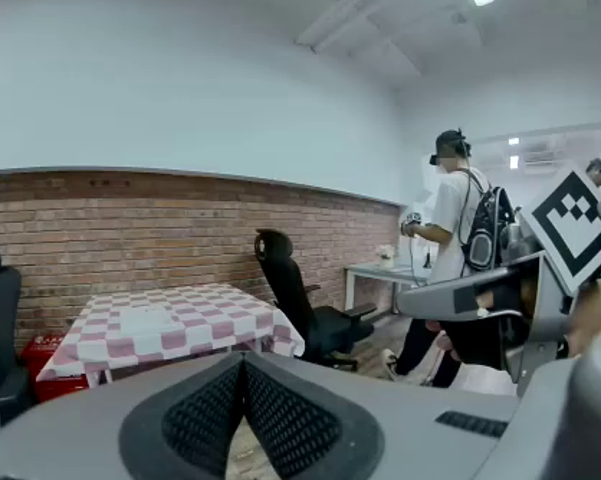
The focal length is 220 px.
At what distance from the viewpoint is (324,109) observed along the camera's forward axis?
70.73 inches

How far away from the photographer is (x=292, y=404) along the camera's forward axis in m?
0.067

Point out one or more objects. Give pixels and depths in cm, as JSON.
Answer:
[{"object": "checkered worktop", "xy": [168, 322], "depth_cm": 63.4}]

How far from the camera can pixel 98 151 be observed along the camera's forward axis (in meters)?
0.716

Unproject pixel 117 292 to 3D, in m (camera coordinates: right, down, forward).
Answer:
(-0.970, 0.289, 0.880)

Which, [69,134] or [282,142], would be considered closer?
[69,134]

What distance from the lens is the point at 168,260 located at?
108.5cm

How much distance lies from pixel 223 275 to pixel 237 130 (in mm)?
940

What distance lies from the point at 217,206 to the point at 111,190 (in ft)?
2.110

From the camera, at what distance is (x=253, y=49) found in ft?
4.327

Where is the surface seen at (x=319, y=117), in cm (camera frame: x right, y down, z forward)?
(20.1, -103.5, 175.4)

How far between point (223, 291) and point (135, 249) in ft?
1.806

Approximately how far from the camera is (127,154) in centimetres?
81.6

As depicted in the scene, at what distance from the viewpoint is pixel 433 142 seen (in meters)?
2.772

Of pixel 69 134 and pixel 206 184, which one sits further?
pixel 206 184

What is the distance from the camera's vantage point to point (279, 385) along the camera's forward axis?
7.3cm

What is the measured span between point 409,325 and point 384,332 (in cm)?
43.4

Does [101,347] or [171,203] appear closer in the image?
[101,347]
